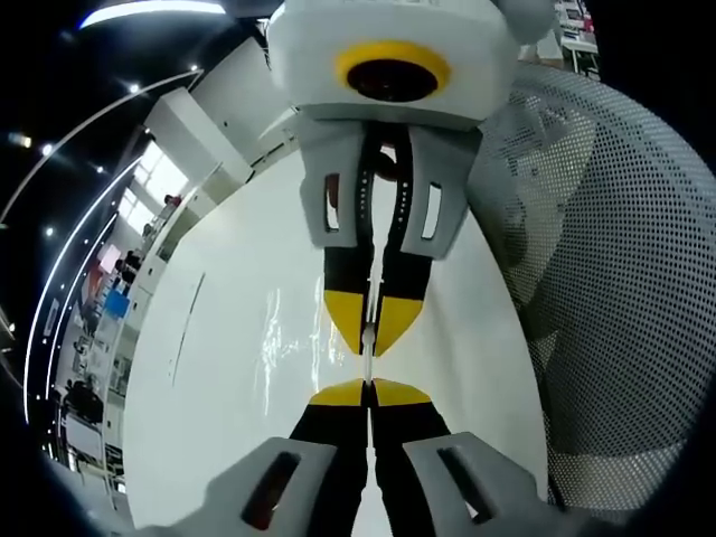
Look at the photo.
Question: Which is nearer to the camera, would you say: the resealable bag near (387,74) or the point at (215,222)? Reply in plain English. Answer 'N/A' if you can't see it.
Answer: N/A

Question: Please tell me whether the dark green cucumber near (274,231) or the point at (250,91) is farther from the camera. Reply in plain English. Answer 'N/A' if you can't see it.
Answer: N/A

